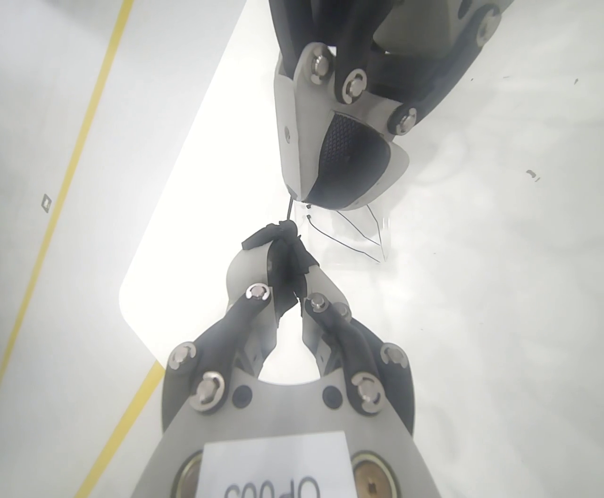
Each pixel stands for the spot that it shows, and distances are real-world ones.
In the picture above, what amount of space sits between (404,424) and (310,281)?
0.061m

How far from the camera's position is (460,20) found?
0.065 metres

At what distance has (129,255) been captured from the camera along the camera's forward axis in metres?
1.520

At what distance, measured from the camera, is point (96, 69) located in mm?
1670

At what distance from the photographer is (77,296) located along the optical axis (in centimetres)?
174.7

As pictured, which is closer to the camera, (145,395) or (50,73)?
(145,395)

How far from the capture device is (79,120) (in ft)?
5.708

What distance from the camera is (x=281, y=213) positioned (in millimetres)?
277

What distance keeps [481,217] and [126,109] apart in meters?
2.181

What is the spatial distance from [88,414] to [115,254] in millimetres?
1323

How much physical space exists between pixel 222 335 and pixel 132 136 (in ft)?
6.594

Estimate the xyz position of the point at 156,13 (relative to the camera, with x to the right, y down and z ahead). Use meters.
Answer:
(-0.919, -1.606, 1.444)

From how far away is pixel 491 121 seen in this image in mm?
195

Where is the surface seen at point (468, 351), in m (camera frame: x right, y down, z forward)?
(0.175, 0.101, 0.206)

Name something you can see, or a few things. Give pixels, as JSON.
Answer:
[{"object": "small clear box", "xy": [373, 235]}, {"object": "zip tie", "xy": [288, 209]}]

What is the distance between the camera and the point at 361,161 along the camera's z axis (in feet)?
0.294

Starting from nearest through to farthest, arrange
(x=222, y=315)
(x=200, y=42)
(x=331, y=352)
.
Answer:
(x=331, y=352), (x=222, y=315), (x=200, y=42)

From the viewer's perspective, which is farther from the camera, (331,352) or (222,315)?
(222,315)
